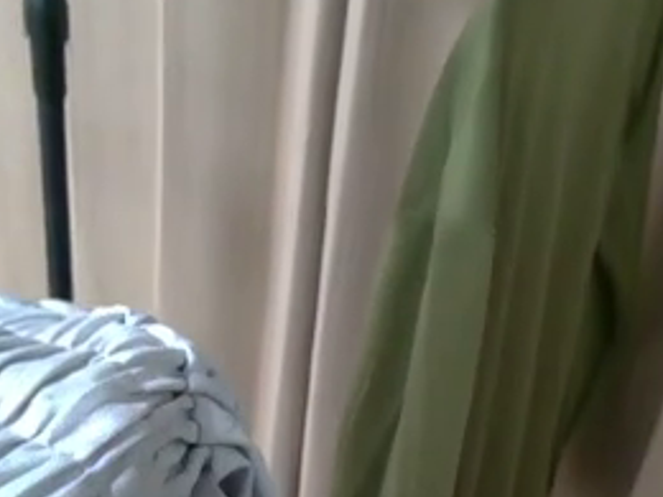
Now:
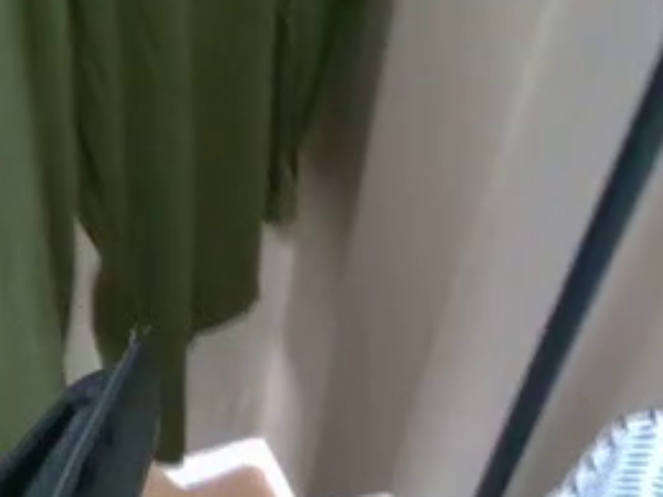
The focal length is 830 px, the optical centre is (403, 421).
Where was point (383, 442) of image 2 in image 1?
out of view
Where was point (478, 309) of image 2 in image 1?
out of view
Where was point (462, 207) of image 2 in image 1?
out of view
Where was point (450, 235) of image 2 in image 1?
out of view
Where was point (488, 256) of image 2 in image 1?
out of view
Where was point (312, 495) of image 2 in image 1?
out of view
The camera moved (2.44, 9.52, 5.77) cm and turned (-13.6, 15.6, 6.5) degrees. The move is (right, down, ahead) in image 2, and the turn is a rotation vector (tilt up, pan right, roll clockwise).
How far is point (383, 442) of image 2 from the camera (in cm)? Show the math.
Match in image 1: out of view, so can't triangulate
Estimated depth ≈ 101.3 cm
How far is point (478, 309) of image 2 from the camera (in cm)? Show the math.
Match in image 1: out of view, so can't triangulate
Estimated depth ≈ 87.7 cm
